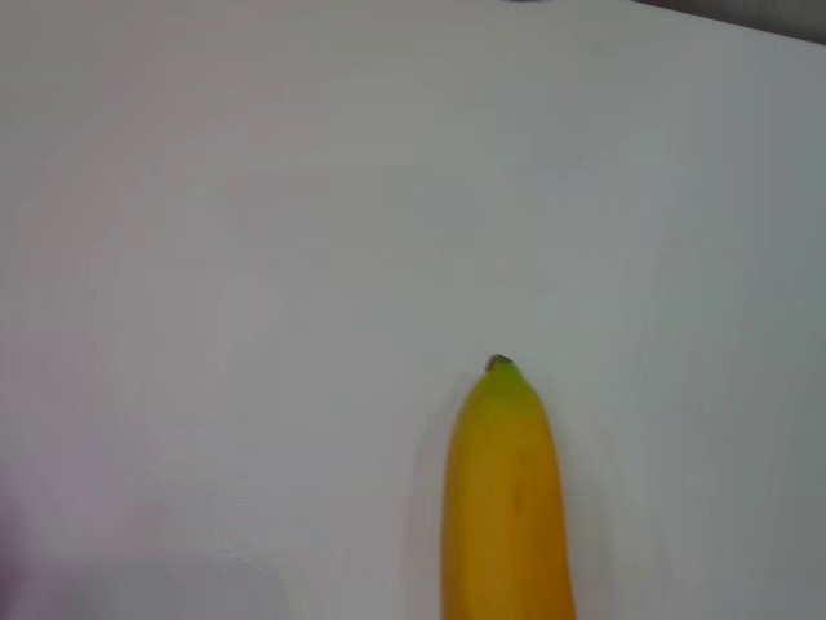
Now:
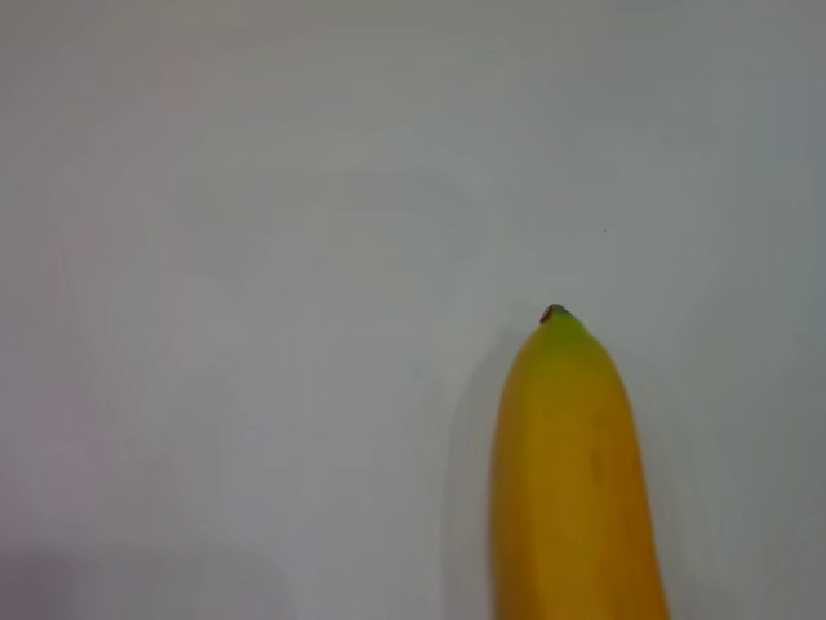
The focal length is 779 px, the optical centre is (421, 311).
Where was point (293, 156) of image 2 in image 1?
[274, 224]
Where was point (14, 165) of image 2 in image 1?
[35, 251]
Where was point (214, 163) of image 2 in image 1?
[206, 235]
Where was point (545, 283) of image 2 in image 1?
[495, 327]
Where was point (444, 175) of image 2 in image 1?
[407, 231]
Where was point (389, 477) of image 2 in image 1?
[359, 510]
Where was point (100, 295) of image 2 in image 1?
[113, 364]
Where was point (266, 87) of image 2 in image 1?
[249, 159]
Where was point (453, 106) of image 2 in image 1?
[416, 165]
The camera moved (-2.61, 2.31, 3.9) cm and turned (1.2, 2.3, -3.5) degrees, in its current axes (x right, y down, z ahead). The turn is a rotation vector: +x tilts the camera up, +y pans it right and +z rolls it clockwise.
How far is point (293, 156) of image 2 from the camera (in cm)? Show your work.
Match in image 1: (274, 224)
Lens distortion: small
Corrected for the turn = (274, 224) rotated by (-1.2, -2.3, 3.5) degrees = (247, 230)
Disparity in y = 230 - 156 = 74 px
Pixels from centre = 230 - 311 = -81 px
Depth = (focal length · move down - pixels from centre · move ahead) / disparity = (779 · 2.31 - (-81) · 3.9) / 74 = (1799.49 - (-315.9)) / 74 = 2115.39 / 74 = 28.6 cm
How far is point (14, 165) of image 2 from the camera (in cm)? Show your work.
Match in image 1: (35, 251)
Lens distortion: small
Corrected for the turn = (35, 251) rotated by (-1.2, -2.3, 3.5) degrees = (0, 241)
Disparity in y = 241 - 165 = 76 px
Pixels from centre = 241 - 311 = -70 px
Depth = (focal length · move down - pixels from centre · move ahead) / disparity = (779 · 2.31 - (-70) · 3.9) / 76 = (1799.49 - (-273)) / 76 = 2072.49 / 76 = 27.3 cm
